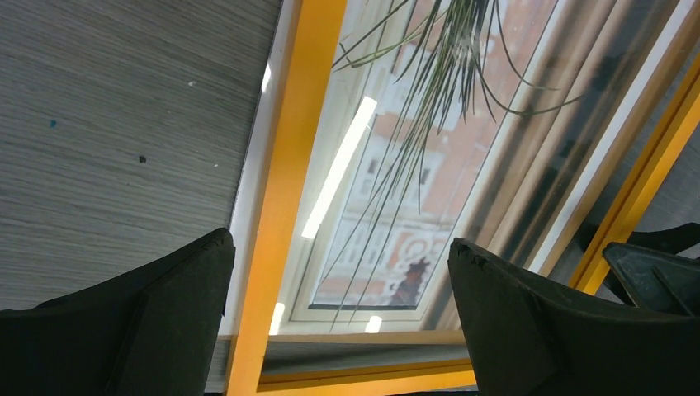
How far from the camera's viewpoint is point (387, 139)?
234 millimetres

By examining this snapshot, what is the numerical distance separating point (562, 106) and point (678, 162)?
21.7 centimetres

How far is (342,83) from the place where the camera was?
0.209m

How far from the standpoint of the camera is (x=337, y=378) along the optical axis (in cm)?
29.9

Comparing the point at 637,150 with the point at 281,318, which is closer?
the point at 281,318

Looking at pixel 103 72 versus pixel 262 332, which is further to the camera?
pixel 262 332

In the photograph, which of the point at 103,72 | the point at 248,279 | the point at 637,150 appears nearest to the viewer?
the point at 103,72

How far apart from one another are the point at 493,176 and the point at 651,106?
16.9 centimetres

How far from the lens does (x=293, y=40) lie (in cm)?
17.7

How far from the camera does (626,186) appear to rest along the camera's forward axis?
0.327 m

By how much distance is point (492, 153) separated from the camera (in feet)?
0.883

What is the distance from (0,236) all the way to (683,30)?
0.482m

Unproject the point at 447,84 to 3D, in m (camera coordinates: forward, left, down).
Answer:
(0.232, -0.064, -0.074)

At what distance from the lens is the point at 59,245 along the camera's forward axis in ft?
0.623

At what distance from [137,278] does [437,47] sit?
0.201m

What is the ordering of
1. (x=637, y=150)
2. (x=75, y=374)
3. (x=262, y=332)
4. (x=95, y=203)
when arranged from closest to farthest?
1. (x=75, y=374)
2. (x=95, y=203)
3. (x=262, y=332)
4. (x=637, y=150)

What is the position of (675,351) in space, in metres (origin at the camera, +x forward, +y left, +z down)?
(0.046, -0.042, 0.020)

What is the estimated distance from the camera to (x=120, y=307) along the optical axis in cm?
7.0

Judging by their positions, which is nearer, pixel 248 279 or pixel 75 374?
pixel 75 374

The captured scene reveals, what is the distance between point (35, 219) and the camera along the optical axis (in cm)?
18.0

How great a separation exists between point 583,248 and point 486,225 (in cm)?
15.4

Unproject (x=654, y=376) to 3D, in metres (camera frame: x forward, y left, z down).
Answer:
(0.049, -0.042, 0.024)

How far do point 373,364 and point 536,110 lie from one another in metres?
0.251
